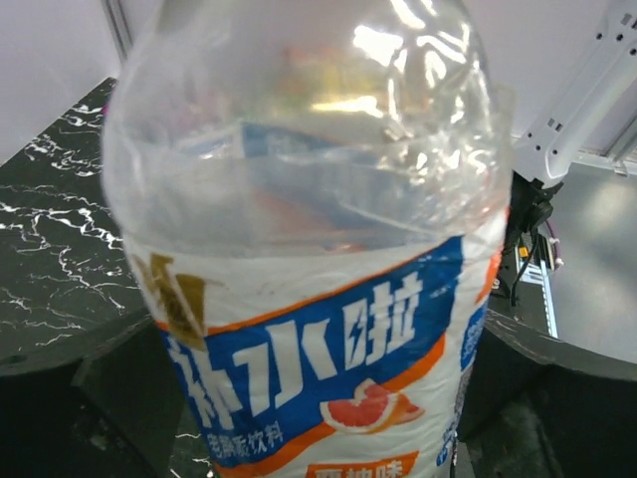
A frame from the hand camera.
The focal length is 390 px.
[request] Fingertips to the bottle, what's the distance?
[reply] About 11 centimeters straight-line.
